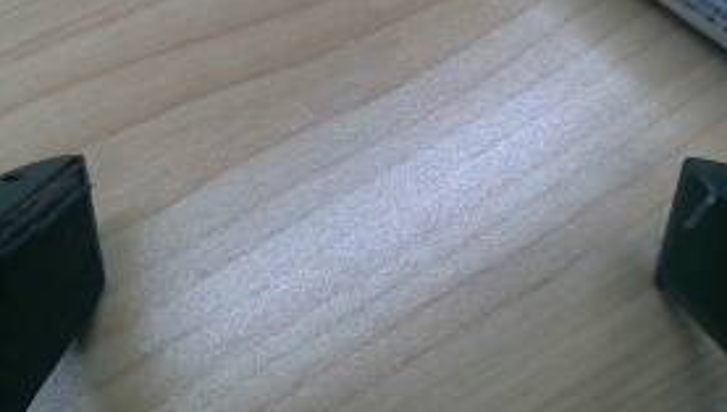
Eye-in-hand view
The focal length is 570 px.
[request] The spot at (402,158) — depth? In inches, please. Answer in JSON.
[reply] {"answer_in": 4.3}
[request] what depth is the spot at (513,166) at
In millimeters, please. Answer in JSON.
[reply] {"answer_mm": 109}
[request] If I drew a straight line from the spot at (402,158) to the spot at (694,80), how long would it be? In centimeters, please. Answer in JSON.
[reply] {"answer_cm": 6.4}
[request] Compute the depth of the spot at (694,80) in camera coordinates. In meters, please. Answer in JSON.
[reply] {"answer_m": 0.118}
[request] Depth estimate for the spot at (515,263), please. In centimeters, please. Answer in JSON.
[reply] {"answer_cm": 10.3}
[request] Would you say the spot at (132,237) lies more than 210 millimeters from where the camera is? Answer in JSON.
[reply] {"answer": false}
